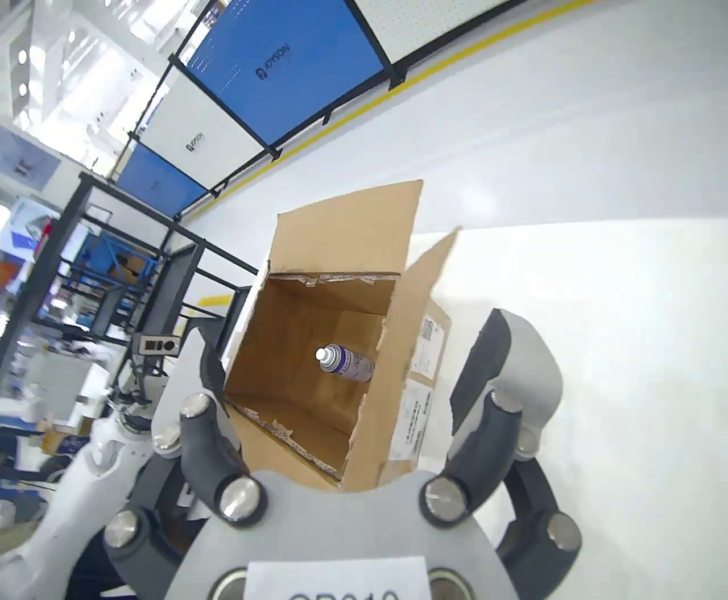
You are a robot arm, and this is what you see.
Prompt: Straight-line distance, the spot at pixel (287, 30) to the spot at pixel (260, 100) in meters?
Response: 0.65 m.

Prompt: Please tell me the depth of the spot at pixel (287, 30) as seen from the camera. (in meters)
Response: 1.75 m.

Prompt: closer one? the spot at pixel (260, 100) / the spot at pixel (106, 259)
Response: The spot at pixel (260, 100).

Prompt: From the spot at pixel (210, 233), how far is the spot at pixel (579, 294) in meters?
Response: 3.31 m.

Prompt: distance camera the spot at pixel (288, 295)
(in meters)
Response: 0.55 m.

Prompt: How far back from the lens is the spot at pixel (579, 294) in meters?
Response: 0.33 m.

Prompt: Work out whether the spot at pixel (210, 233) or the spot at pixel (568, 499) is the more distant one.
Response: The spot at pixel (210, 233).

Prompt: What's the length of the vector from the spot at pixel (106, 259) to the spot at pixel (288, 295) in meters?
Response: 3.38 m.

